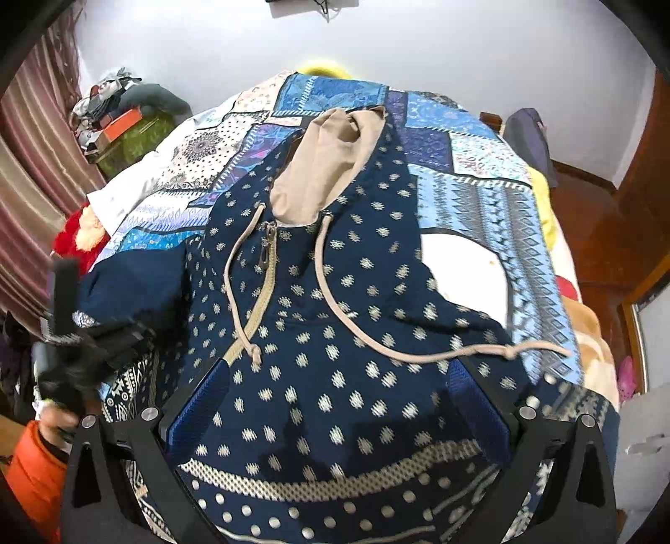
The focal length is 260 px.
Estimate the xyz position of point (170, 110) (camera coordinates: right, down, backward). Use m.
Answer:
(-1.032, -1.061, -1.070)

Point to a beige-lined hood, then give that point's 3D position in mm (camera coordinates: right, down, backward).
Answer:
(331, 167), at (-7, -126, -263)

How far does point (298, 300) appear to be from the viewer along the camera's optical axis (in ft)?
0.77

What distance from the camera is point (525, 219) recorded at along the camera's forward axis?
0.25m

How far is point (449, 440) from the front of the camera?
14.6 centimetres

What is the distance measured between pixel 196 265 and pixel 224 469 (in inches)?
9.90

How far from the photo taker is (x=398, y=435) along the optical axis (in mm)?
159

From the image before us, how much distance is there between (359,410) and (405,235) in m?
0.16

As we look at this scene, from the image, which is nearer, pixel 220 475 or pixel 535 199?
pixel 220 475

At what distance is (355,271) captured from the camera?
0.767 feet

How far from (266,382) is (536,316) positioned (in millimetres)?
237

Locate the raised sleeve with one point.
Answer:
[133, 288]

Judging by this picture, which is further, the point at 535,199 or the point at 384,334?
the point at 535,199

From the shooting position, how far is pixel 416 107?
43.9cm

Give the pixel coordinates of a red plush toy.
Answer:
(71, 238)

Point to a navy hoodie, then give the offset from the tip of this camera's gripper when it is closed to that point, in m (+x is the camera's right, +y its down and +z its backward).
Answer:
[356,293], offset (0.015, -0.027, -0.098)

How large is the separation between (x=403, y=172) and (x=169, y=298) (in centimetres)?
30.5

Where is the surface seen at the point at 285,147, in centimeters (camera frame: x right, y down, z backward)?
(-7.3, -19.2, -32.4)

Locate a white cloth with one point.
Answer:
[112,197]

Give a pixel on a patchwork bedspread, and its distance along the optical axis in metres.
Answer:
(482, 201), 0.277 metres

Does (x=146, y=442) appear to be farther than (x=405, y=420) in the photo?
No

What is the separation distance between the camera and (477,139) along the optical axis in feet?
1.15

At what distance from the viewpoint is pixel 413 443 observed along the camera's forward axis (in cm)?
15.3
